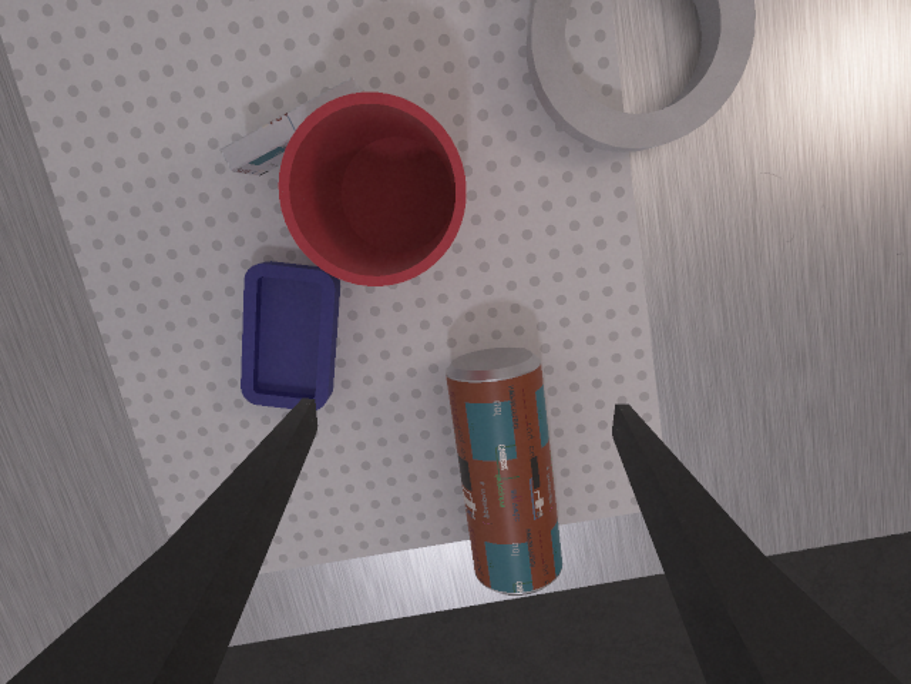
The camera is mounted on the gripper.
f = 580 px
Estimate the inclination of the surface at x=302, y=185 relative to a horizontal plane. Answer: 90 deg
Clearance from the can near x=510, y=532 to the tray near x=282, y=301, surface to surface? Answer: 3in
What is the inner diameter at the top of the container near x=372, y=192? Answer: 3in
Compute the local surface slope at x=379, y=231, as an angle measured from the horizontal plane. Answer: 0 deg
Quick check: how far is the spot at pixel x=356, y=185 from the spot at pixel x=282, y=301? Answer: 3in
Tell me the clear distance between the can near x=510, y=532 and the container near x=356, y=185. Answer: 2in
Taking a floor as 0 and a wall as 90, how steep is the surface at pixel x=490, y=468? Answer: 19 deg
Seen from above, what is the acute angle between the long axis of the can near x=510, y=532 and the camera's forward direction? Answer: 11 deg
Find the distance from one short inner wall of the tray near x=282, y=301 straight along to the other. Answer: 3in
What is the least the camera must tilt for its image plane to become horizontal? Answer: 13 deg
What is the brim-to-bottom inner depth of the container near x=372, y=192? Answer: 4in
